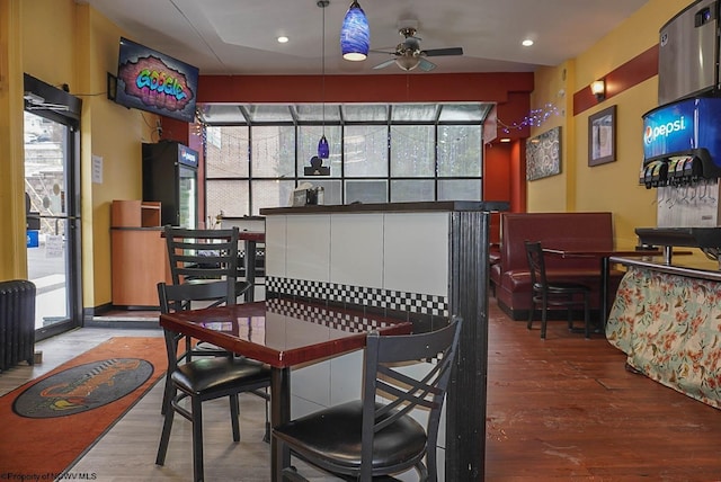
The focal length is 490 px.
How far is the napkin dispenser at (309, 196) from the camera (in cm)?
384.0
